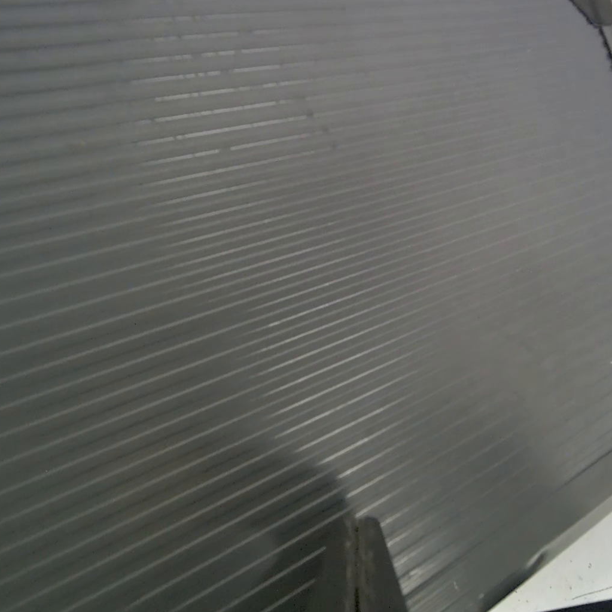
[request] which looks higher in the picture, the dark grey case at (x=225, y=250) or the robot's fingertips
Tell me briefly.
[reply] In the picture, the dark grey case at (x=225, y=250) appears higher than the robot's fingertips.
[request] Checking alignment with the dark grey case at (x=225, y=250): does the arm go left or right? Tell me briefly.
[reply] left
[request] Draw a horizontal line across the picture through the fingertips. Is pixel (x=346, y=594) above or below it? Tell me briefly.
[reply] In the picture, pixel (x=346, y=594) is below the fingertips.
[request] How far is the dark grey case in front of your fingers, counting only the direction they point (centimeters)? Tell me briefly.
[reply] Around 3.2 cm to go.
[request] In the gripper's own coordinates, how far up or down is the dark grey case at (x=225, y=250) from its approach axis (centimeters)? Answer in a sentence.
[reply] Go 5.5 cm up.
